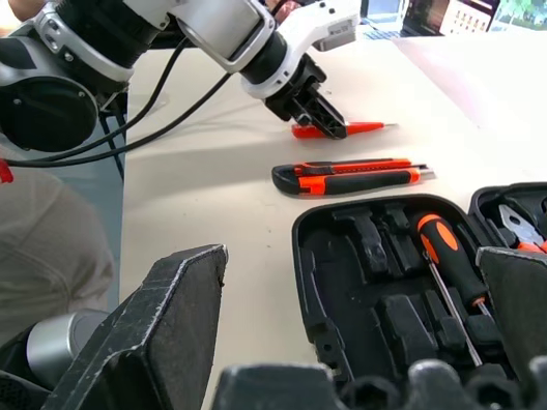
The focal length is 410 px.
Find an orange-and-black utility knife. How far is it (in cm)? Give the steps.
Position in the image: (348, 176)
Edges: (273, 180), (432, 173)
Span in pixels = √((432 − 273)² + (180 − 173)²) = 159 px
Actual span ≈ 15.4 cm
Depth = focal length × actual span / span in pixels = 410 × 15.4 / 159 = 39.7 cm
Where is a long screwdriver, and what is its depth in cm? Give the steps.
Position in the image: (440, 242)
Edges: (443, 273), (467, 258)
Span in pixels = √((467 − 443)² + (273 − 258)²) = 28 px
Actual span ≈ 2.1 cm
Depth = focal length × actual span / span in pixels = 410 × 2.1 / 28 = 30.8 cm
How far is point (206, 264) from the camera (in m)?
0.086
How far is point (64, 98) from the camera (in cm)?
27.3
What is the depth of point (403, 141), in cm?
44.1
